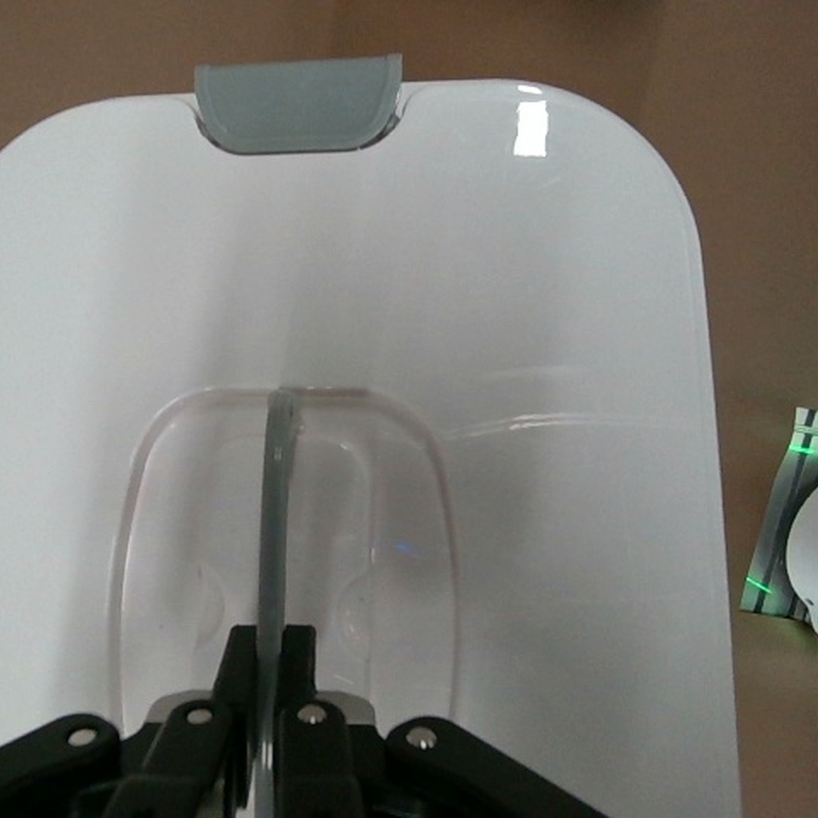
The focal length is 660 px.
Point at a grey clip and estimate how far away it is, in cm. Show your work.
Pixel: (328, 103)
Edge pixels: (199, 112), (395, 101)
Size in the image = √((395 - 199)² + (112 - 101)²) = 196 px
Real size ≈ 5.6 cm
Depth = focal length × real size / size in the image = 660 × 5.6 / 196 = 18.9 cm
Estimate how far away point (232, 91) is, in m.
0.19
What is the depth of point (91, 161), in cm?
19.1
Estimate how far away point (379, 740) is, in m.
0.11
